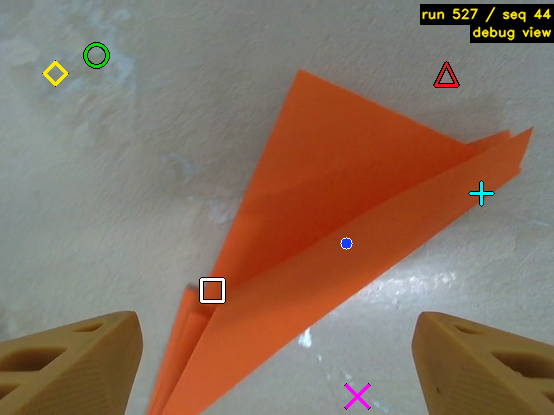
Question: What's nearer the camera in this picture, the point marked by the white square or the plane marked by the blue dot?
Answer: the plane marked by the blue dot

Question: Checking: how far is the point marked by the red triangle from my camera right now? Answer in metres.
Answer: 0.111 m

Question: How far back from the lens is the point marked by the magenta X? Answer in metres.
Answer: 0.147 m

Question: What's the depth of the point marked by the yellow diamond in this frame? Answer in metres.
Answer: 0.132 m

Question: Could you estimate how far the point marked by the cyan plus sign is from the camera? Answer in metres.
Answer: 0.113 m

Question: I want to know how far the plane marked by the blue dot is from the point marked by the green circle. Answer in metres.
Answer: 0.116 m

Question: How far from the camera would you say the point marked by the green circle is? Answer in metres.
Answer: 0.128 m

